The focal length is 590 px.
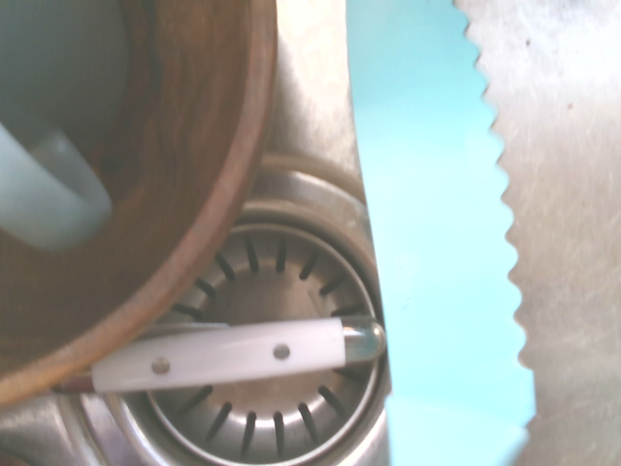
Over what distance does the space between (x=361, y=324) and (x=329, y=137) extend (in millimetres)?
60

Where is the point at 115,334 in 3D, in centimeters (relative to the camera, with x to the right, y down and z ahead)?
(-4.3, 2.4, 13.2)

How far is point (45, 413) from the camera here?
7.16 inches

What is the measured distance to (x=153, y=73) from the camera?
0.17m

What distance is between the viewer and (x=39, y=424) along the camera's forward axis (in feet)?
0.59

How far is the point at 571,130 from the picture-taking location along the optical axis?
177mm

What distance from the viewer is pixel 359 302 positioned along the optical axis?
0.19 meters

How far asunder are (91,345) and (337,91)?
0.351 ft

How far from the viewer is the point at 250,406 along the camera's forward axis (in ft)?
0.64

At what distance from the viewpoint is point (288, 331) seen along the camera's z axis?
0.17 m

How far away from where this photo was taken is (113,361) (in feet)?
0.56

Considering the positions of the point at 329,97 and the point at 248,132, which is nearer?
the point at 248,132

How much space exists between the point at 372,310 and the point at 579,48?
0.10m

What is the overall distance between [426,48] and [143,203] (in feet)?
0.33

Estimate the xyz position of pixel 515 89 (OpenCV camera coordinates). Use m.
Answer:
(0.062, -0.042, 0.179)

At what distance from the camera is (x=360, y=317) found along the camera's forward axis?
18.1 centimetres

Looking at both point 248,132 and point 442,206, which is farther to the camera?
point 442,206

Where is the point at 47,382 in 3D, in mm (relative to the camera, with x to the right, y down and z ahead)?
(-58, 34, 130)

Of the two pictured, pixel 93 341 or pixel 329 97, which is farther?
pixel 329 97
